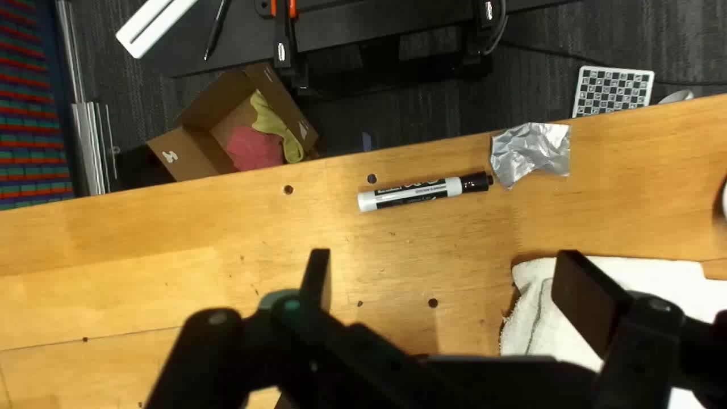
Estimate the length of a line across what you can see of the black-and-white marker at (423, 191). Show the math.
True size ≈ 12.0 cm
Edges: (358, 203), (493, 180)
Size in pixels = √((493 - 358)² + (203 - 180)²) = 137 px
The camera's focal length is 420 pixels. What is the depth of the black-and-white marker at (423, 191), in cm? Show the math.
Distance = focal length · true size / size in pixels = 420 · 12.0 / 137 = 36.8 cm
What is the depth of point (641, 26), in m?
1.129
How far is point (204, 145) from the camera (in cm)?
110.8
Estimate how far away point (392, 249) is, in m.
0.394
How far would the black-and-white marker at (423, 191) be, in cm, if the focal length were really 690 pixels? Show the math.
Distance = focal length · true size / size in pixels = 690 · 12.0 / 137 = 60.4 cm
